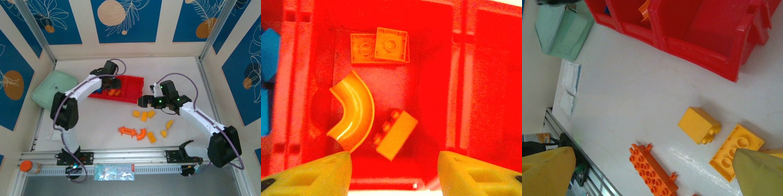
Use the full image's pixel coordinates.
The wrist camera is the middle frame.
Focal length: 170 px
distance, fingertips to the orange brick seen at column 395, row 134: 7.3 cm
